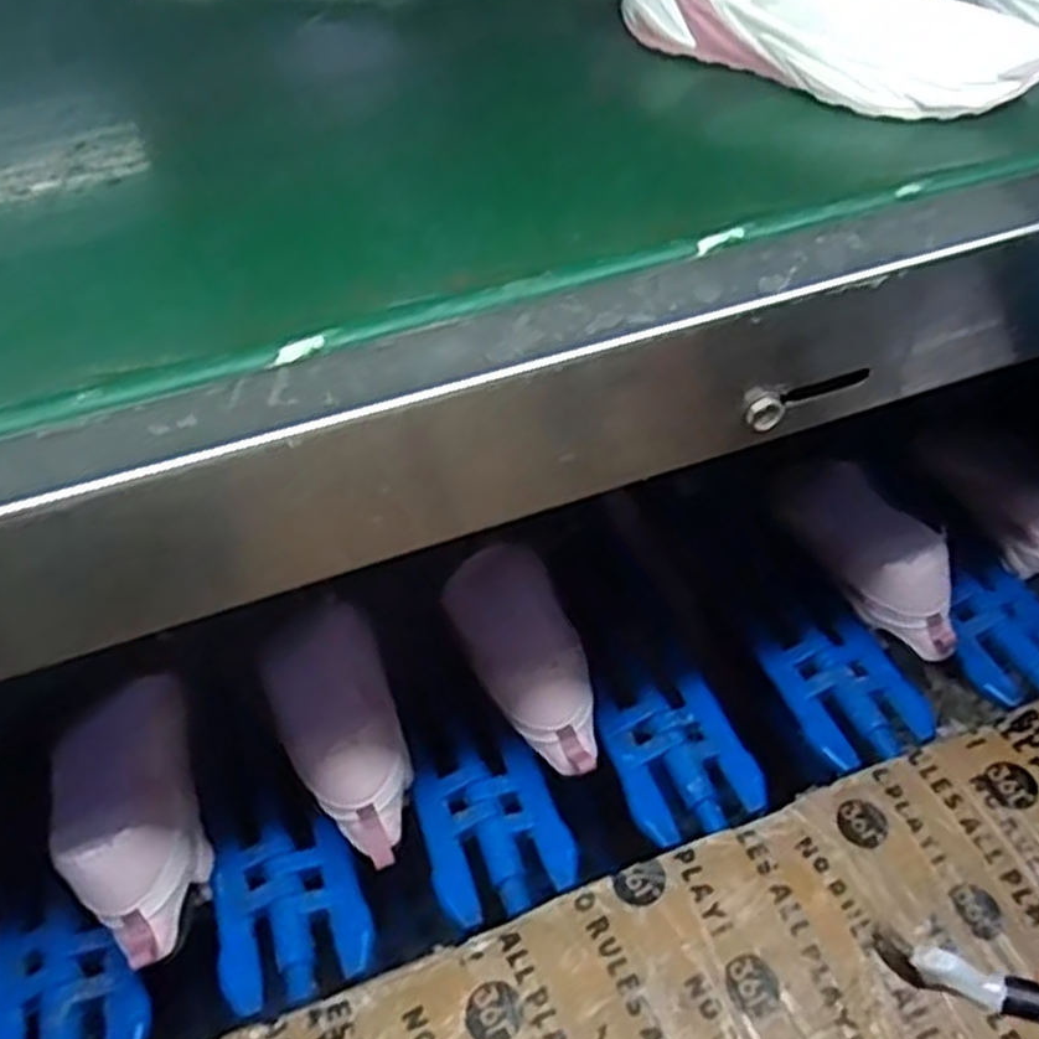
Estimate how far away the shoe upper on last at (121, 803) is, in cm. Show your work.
Opposite edges: (104, 700), (151, 964)
Real size ≈ 17.1 cm
Size in pixels = √((151 - 104)² + (964 - 700)²) = 268 px
Focal length ≈ 980 px
Depth = focal length · real size / size in pixels = 980 · 17.1 / 268 = 62.5 cm
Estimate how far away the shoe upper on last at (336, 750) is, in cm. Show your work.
Opposite edges: (304, 613), (385, 867)
Real size ≈ 18.4 cm
Size in pixels = √((385 - 304)² + (867 - 613)²) = 267 px
Depth = focal length · real size / size in pixels = 980 · 18.4 / 267 = 67.5 cm
